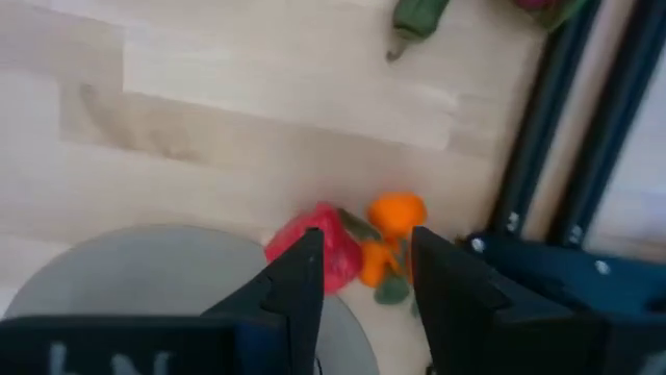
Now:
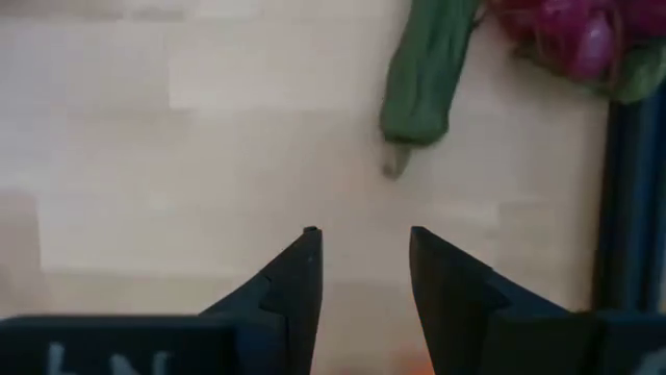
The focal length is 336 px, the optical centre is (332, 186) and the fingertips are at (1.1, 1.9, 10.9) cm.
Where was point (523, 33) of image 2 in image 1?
out of view
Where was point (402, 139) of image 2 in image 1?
[407, 27]
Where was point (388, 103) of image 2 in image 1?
[401, 1]
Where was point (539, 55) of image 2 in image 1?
out of view
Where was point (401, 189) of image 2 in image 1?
[395, 71]
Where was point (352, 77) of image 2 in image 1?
out of view
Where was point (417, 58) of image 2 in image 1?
out of view
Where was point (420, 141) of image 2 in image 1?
[418, 32]
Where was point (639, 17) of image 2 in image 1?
out of view
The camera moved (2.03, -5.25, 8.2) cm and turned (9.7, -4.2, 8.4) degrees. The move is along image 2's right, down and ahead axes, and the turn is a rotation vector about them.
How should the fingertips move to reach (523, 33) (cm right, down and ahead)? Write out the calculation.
Match in image 1: out of view, so can't triangulate
Depth by eye ≈ 15.9 cm
Right of the camera ≈ 9.2 cm
Down from the camera ≈ -7.3 cm
Offset = (right, down, depth) - fingertips = (9.2, -7.3, 15.9) - (1.1, 1.9, 10.9) = (8.1, -9.2, 5.0) cm
Between the fingers? no
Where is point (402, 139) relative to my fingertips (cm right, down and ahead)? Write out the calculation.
Match in image 1: (407, 27)
Lens distortion: small
Without the rotation = (407, 27) rotated by (-9.7, 4.2, -8.4) degrees = (408, 80)
Disparity in y = 80 - 139 = -59 px
Pixels from centre = 80 - 186 = -106 px
Depth = (focal length · move down - pixels from centre · move ahead) / disparity = (336 · (-5.25) - (-106) · 8.2) / (-59) = (-1764 - (-869.2)) / (-59) = -894.8 / (-59) = 15.2 cm
Right of the camera = (x - centre x) · depth / focal length = (402 - 332) · 15.2 / 336 = 3.2 cm
Down from the camera = (y - centre y) · depth / focal length = (139 - 186) · 15.2 / 336 = -2.1 cm
Offset = (right, down, depth) - fingertips = (3.2, -2.1, 15.2) - (1.1, 1.9, 10.9) = (2.1, -4.0, 4.3) cm
Between the fingers? no
